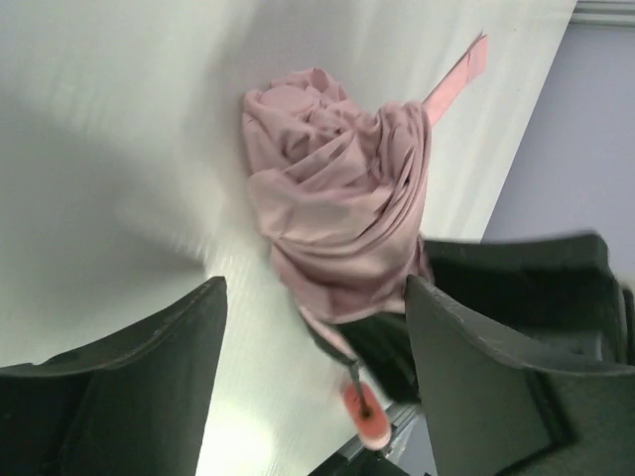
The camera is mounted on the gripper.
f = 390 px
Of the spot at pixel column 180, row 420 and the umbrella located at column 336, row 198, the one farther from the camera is the umbrella located at column 336, row 198.
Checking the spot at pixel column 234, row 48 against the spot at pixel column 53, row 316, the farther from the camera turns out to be the spot at pixel column 234, row 48.
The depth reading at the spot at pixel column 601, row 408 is 49 mm.
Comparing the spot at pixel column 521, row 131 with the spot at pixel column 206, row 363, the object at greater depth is the spot at pixel column 521, row 131.
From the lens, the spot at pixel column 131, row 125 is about 114 mm away.
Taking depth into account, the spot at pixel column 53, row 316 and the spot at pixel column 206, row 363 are 47 mm apart.
